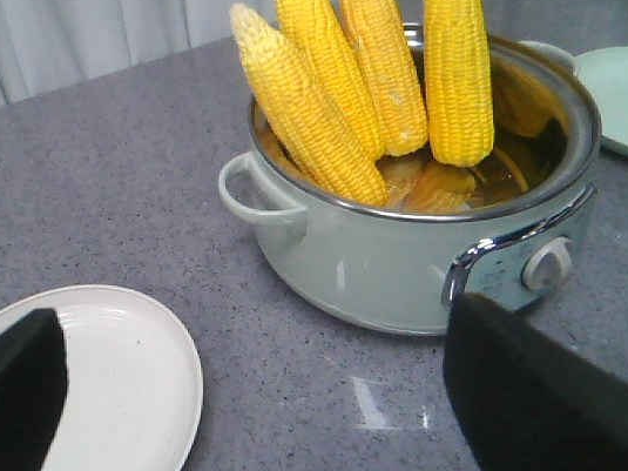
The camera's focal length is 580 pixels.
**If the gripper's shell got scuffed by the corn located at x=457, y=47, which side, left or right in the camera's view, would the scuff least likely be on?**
left

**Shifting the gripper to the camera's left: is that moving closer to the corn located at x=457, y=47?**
no

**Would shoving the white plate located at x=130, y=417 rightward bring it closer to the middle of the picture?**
yes

